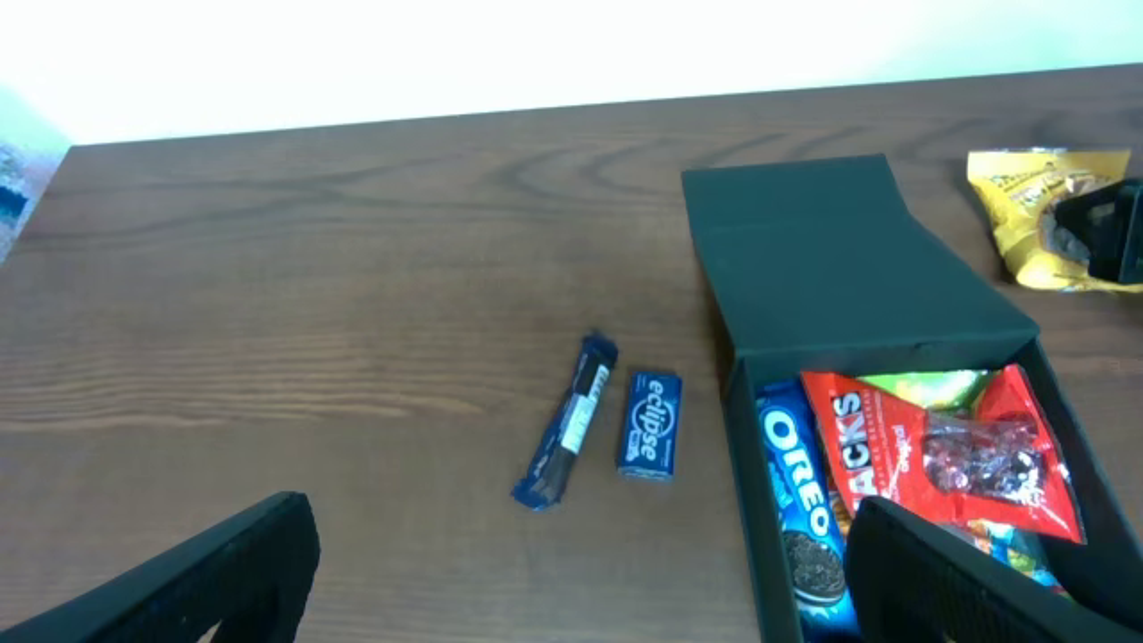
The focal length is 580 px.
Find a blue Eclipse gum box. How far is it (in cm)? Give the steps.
Pixel: (656, 386)
Endpoints: (644, 478), (655, 373)
Size in the image = √((655 - 644)² + (478 - 373)²) = 106 px
Actual size ≈ 8.0 cm
Distance = focal length × actual size / size in the image = 580 × 8.0 / 106 = 43.8 cm
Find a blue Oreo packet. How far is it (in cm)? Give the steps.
Pixel: (811, 534)
Endpoints: (779, 516), (832, 505)
Size in the image = √((832 - 779)² + (516 - 505)²) = 54 px
Actual size ≈ 3.3 cm
Distance = focal length × actual size / size in the image = 580 × 3.3 / 54 = 35.4 cm
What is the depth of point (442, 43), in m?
0.60
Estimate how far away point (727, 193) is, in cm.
55.6
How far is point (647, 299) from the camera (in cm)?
50.9
